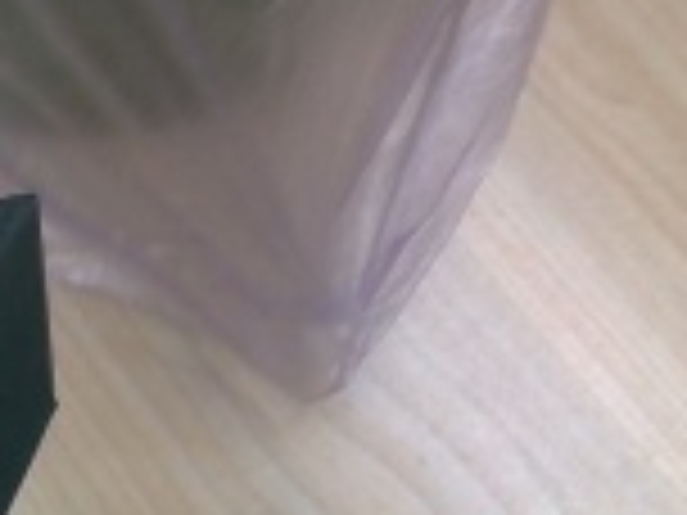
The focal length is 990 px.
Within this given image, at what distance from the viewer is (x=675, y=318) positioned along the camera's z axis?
26.1cm

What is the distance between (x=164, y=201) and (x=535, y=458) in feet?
0.35

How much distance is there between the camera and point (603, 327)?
0.836 feet

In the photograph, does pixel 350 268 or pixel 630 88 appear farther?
pixel 630 88

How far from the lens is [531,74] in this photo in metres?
0.27

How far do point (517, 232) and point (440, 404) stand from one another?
0.05 meters

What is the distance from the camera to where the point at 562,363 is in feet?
0.82

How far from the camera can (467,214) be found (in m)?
0.26

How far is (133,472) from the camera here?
0.21 meters

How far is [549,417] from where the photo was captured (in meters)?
0.24

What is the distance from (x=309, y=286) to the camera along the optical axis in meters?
0.23

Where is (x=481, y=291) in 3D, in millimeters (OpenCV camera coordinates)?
(34, 8, 249)

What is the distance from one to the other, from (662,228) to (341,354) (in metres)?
0.10

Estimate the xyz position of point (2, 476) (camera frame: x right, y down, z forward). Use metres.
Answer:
(-0.030, 0.019, 0.086)

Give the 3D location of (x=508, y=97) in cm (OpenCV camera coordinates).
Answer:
(4.4, -4.3, 26.0)

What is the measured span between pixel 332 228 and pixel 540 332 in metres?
0.06

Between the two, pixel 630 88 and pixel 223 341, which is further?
pixel 630 88

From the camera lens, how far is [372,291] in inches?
9.38

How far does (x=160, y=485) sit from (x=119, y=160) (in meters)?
0.07

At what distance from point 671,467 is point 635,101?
0.332 feet
